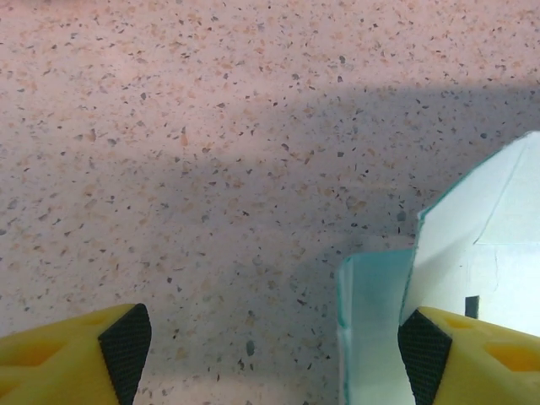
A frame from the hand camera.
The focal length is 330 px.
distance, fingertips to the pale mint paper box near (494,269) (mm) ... 112
